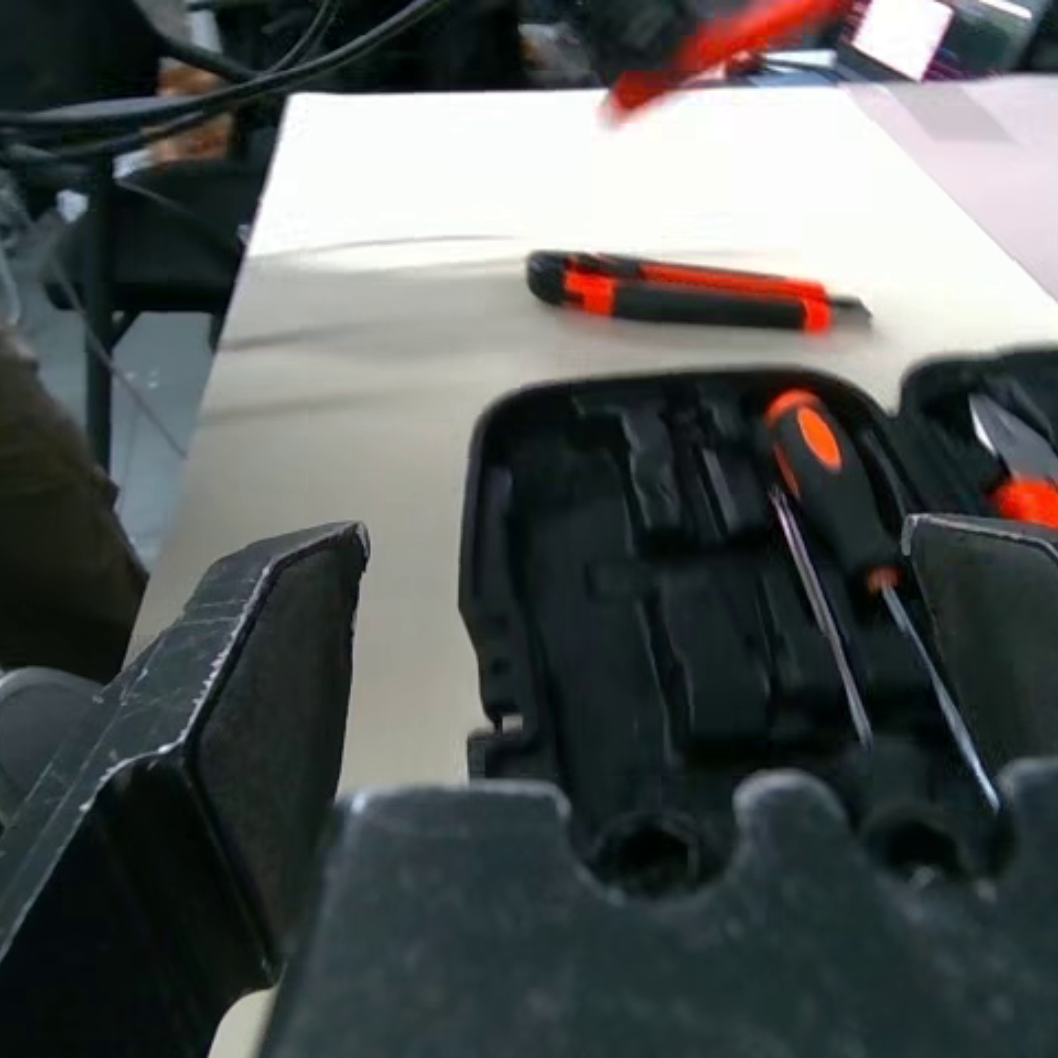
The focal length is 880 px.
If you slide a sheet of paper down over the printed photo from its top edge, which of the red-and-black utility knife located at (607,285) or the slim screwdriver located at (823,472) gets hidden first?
the red-and-black utility knife
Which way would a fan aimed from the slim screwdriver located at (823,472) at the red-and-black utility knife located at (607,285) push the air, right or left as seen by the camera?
left
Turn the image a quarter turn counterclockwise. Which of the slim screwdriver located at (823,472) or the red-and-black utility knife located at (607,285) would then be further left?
the red-and-black utility knife
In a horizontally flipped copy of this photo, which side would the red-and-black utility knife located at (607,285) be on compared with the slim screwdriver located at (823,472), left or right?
right
